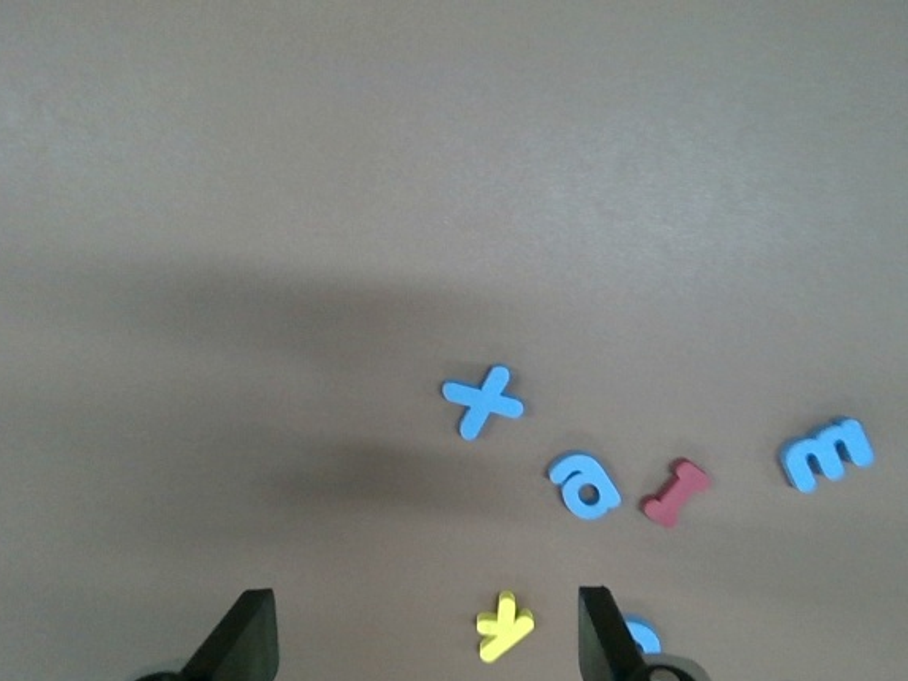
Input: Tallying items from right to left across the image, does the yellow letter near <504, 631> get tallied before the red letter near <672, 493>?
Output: no
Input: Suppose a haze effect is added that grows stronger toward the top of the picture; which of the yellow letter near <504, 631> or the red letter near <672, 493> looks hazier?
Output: the red letter
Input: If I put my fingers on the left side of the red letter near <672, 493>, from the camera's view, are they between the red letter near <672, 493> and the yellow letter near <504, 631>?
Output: yes
